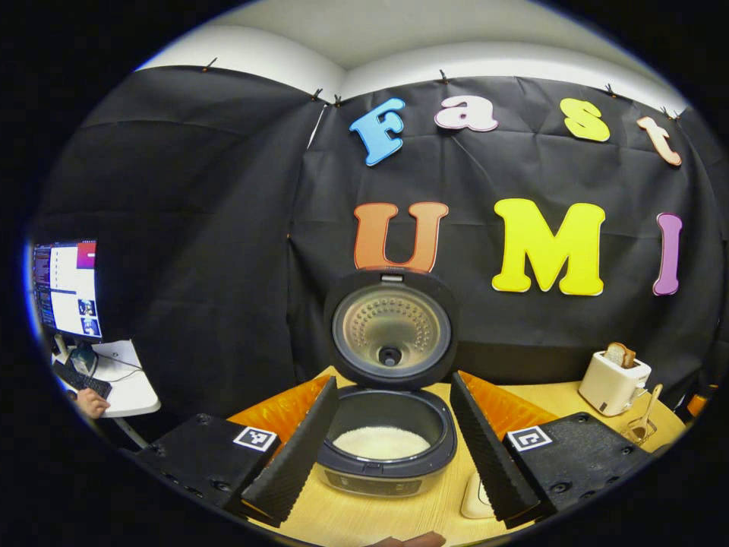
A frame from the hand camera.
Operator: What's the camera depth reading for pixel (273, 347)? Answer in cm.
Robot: Approx. 83.3 centimeters.
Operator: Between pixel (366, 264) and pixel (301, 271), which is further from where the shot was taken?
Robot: Pixel (301, 271).
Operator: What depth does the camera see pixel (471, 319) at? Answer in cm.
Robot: Approx. 60.5 centimeters.
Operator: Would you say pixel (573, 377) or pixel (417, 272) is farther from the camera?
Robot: Pixel (573, 377).
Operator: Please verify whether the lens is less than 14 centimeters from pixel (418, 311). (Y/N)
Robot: N.
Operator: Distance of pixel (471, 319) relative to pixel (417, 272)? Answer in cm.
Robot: Approx. 38.3 centimeters.
